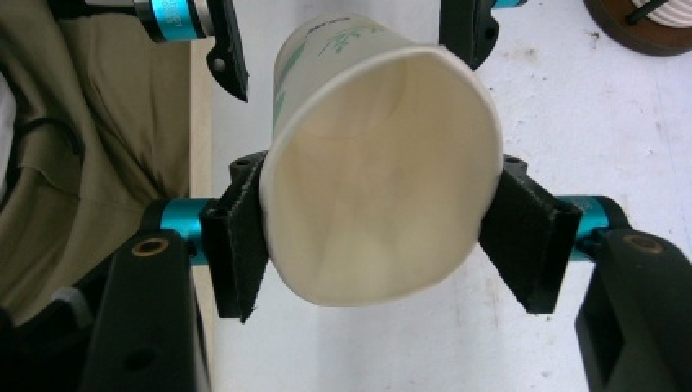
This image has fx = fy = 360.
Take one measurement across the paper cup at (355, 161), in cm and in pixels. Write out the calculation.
Actual span ~ 5.4 cm
Opposite edges: (269, 151), (496, 179)
Span in the image = sqrt((496 - 269)**2 + (179 - 151)**2) = 229 px
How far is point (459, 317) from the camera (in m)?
0.210
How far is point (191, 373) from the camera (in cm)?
4.4
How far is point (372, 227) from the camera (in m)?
0.109
